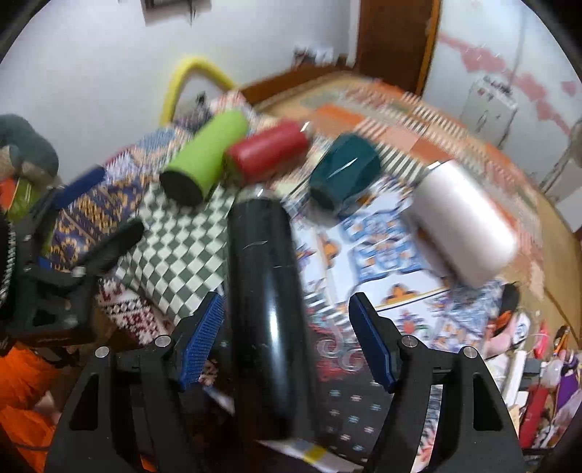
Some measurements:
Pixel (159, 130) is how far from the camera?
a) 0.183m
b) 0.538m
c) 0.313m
b
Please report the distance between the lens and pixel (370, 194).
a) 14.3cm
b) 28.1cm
b
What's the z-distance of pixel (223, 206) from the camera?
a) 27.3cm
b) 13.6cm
a
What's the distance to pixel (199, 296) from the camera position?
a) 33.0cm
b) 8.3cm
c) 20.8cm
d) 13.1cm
c
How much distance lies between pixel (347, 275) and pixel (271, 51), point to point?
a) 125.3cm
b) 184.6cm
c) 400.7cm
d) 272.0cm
b
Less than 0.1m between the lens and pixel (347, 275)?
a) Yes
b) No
b
